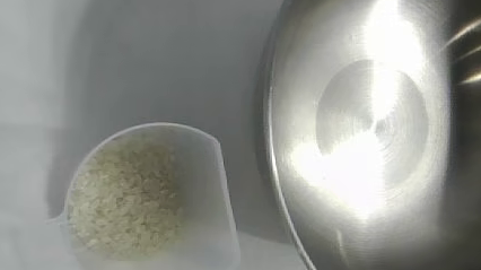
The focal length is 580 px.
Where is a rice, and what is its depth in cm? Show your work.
Pixel: (125, 199)
Opposite edges: (121, 138), (128, 260)
Span in pixels = √((128 - 121)² + (260 - 138)²) = 122 px
Actual span ≈ 6.3 cm
Depth = focal length × actual span / span in pixels = 580 × 6.3 / 122 = 30.0 cm
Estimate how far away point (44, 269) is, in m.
0.286
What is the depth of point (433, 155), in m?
0.363
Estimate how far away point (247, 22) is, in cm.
32.2
